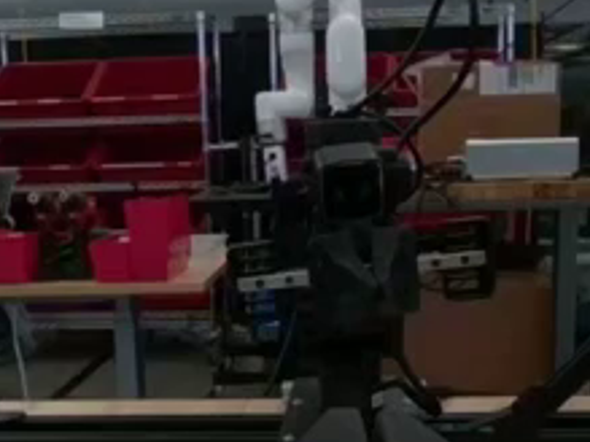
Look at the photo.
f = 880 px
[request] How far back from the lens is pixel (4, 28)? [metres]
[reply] 5.22 m.
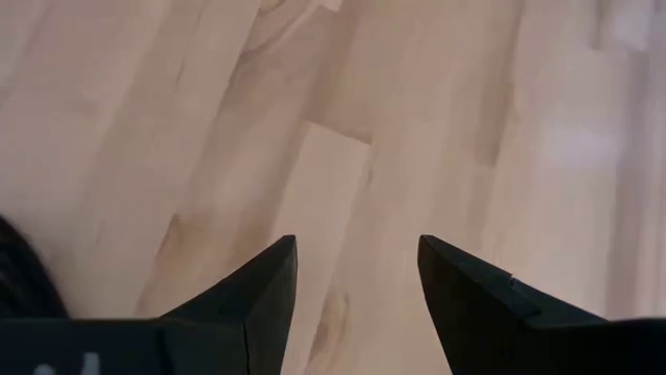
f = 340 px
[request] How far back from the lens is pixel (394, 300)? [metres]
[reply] 0.20 m.
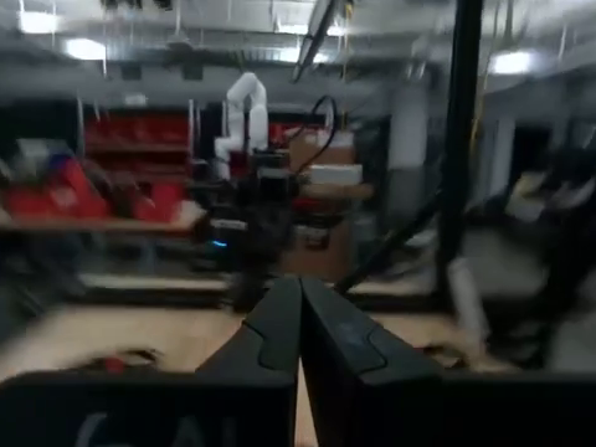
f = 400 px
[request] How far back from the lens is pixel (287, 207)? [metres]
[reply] 0.61 m.
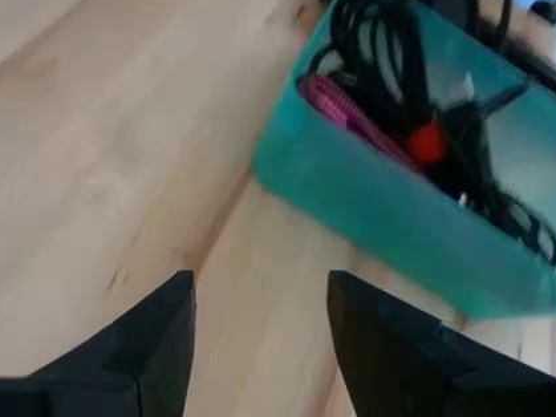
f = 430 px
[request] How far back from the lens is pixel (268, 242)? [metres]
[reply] 0.22 m.
